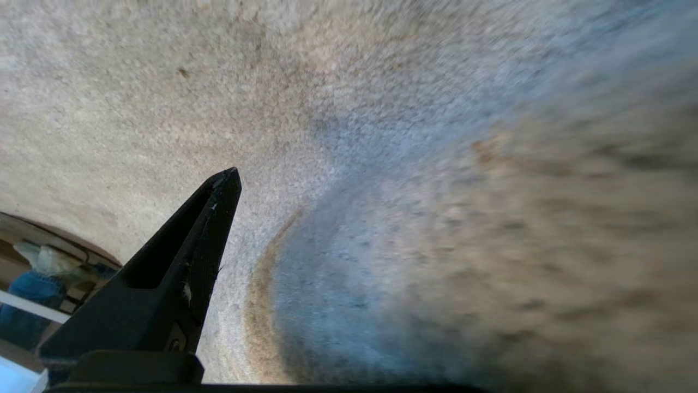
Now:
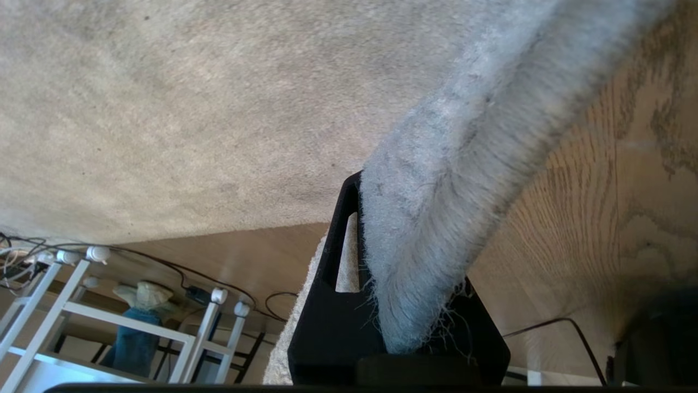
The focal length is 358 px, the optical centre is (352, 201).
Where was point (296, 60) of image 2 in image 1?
[152, 146]
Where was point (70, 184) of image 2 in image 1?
out of view
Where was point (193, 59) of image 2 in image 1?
[33, 105]
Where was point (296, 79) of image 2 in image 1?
[156, 160]
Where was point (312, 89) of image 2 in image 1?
[176, 173]
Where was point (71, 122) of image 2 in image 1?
out of view
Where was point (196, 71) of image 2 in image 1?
[41, 116]
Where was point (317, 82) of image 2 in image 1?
[179, 169]
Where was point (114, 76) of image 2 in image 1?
out of view
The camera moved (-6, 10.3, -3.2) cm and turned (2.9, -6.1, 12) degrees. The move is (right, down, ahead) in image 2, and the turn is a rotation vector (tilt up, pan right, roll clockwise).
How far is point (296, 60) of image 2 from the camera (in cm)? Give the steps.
Match in image 1: (152, 146)
Lens distortion: small
Corrected for the turn = (152, 146) rotated by (-2.9, 6.1, -12) degrees = (195, 203)
Parallax in y = 203 - 60 = 143 px
Pixels from centre = 203 - 201 = 2 px
Depth = (focal length · move down - pixels from centre · move ahead) / parallax = (358 · 10.3 - 2 · (-3.2)) / 143 = (3687.4 - (-6.4)) / 143 = 3693.8 / 143 = 25.8 cm
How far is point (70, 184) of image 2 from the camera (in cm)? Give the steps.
Match in image 1: out of view, so can't triangulate
Depth ≈ 57.2 cm
